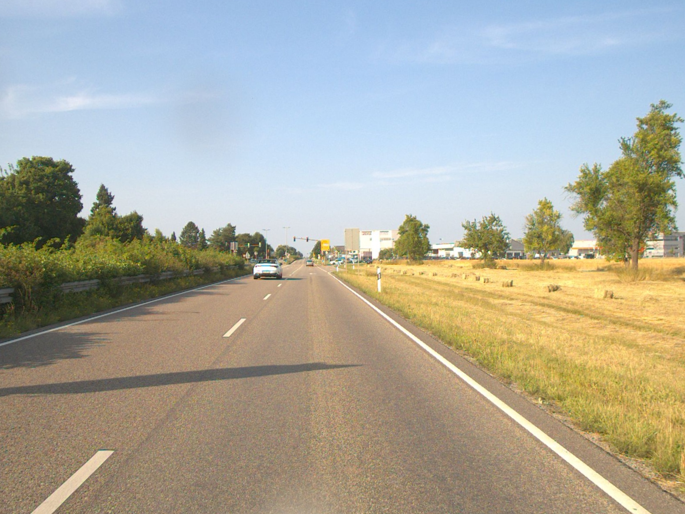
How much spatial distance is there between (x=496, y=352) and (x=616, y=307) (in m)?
15.4

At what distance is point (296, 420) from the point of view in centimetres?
672

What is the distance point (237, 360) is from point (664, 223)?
36254 millimetres

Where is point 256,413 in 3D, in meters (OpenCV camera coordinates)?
(-0.84, 1.46, 6.93)

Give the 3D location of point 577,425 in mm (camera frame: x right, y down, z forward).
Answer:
(2252, 1537, 6863)

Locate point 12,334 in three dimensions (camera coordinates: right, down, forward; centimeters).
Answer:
(-598, 134, 1273)

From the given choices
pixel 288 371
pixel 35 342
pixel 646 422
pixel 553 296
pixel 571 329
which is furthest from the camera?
pixel 553 296

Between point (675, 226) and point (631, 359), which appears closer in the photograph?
point (631, 359)

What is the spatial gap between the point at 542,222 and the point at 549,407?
6796 centimetres

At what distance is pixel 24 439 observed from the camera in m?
5.79

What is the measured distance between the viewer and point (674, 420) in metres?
6.79

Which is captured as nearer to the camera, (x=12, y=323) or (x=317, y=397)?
(x=317, y=397)

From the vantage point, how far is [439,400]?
772cm

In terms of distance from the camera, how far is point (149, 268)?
90.9ft

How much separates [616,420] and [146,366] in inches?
240

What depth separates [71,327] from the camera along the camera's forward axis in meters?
15.0

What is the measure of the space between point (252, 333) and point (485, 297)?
64.6ft

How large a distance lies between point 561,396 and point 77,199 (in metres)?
68.4

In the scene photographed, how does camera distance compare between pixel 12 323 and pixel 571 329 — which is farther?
pixel 571 329

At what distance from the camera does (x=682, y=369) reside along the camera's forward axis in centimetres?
1166

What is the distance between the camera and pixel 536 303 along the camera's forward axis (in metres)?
27.4

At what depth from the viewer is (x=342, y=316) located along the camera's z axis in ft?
60.9

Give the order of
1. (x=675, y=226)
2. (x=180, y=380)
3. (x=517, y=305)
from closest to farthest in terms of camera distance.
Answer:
(x=180, y=380), (x=517, y=305), (x=675, y=226)
